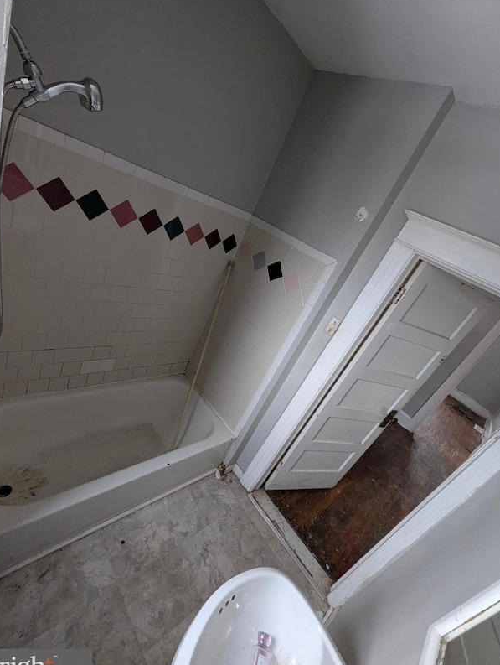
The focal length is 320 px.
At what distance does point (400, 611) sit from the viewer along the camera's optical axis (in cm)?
106

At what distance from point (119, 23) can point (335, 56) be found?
928 mm

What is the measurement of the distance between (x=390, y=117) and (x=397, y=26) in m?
0.40

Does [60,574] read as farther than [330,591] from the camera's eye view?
No

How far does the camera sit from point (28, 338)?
4.95 feet

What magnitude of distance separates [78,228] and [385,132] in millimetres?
1424

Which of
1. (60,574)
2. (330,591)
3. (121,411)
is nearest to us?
(60,574)

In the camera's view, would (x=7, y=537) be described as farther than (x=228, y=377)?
No

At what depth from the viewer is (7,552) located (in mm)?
1287

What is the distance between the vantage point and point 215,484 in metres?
2.13

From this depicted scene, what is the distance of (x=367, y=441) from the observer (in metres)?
2.28

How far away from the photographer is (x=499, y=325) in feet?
9.92

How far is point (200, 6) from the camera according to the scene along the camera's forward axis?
120cm

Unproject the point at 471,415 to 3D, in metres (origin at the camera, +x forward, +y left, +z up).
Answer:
(4.51, -3.06, -1.14)

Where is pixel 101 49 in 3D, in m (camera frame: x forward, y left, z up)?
(1.10, 0.52, 0.98)

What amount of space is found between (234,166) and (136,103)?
22.6 inches

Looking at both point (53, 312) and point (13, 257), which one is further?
point (53, 312)

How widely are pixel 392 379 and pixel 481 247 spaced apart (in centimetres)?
94

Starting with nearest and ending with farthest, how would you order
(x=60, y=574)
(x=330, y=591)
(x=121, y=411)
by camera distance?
(x=60, y=574), (x=330, y=591), (x=121, y=411)

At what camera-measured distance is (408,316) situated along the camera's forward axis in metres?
1.68

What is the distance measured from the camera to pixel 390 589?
1.25 metres

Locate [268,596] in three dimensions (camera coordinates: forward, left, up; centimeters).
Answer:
(98, -5, -80)

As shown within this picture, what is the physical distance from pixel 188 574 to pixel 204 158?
6.79ft
